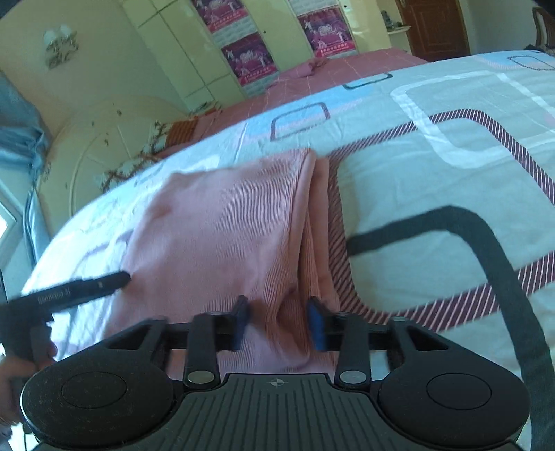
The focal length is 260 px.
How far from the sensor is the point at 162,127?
1.745 metres

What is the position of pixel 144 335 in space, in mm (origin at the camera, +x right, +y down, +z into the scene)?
(-46, 33, 77)

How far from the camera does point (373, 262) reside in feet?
0.636

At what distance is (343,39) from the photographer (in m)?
1.733

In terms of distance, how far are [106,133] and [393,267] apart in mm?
1794

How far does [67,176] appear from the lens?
1029 millimetres

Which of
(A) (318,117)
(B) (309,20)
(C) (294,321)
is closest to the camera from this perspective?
(C) (294,321)

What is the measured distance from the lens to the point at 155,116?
5.908 ft

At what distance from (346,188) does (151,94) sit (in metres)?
2.272

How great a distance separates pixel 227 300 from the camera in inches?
6.52

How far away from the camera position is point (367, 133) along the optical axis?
12.06 inches

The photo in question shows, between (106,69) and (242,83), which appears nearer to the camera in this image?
(106,69)

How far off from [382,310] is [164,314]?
6.20 inches

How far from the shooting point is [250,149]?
41.2cm

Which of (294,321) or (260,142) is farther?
(260,142)

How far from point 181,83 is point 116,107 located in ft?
3.160

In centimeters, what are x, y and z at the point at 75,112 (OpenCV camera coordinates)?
(-124.3, -78.7, 108.8)

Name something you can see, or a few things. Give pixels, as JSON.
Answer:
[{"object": "dark strap", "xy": [503, 278]}]
